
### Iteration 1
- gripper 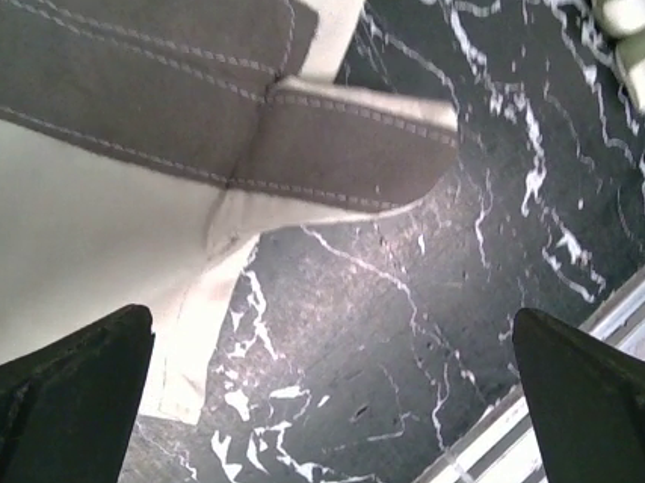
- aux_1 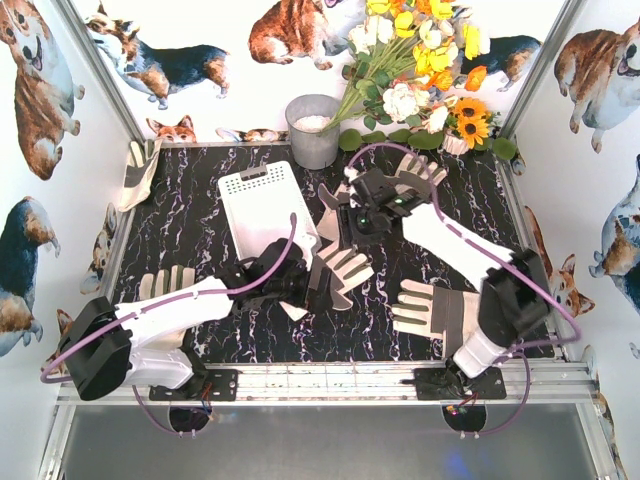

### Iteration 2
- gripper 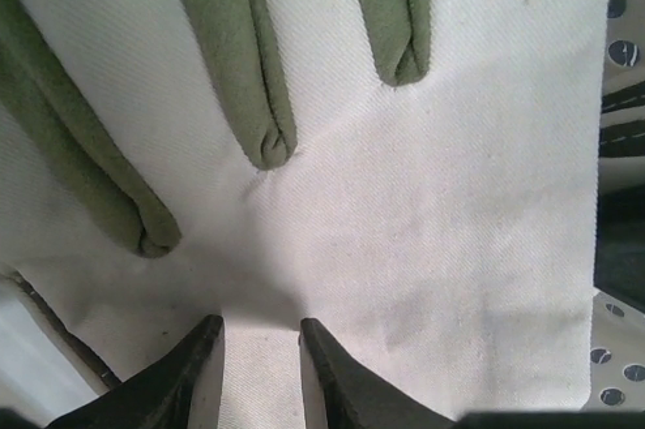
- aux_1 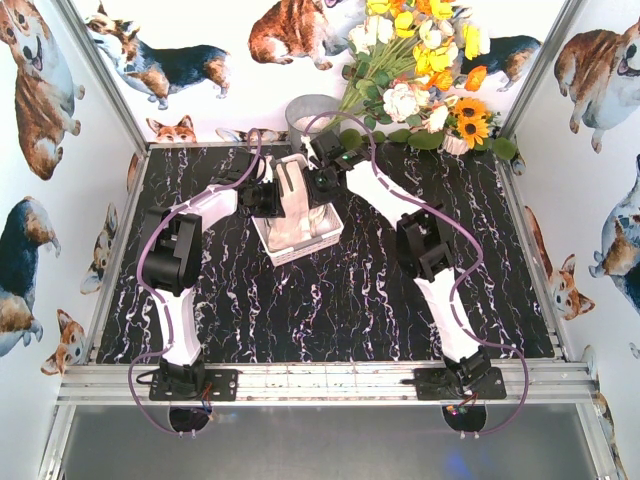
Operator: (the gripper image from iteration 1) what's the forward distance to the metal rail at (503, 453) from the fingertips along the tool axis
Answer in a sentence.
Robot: The remaining forward travel before the fingers are even with the metal rail at (503, 453) is 2.7 centimeters.
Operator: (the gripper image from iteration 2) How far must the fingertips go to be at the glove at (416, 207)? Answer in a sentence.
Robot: The distance from the fingertips to the glove at (416, 207) is 5.6 centimeters.
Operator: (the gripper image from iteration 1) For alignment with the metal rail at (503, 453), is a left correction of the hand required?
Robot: Nope.
